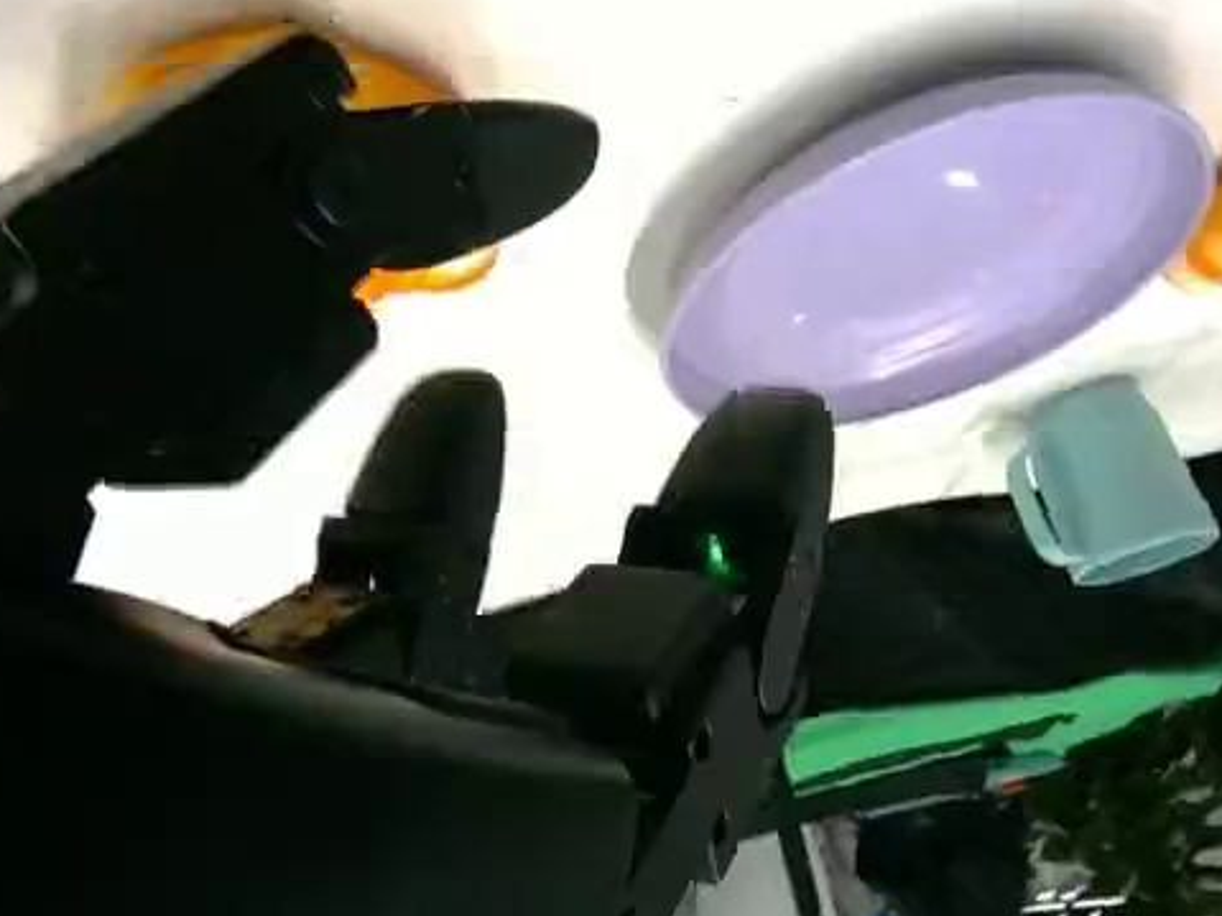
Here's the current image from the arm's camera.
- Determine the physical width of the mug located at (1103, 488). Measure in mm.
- The mug located at (1103, 488) is roughly 87 mm across.
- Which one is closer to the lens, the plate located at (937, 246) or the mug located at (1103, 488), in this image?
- For the plate located at (937, 246) versus the mug located at (1103, 488), closer to the camera is the plate.
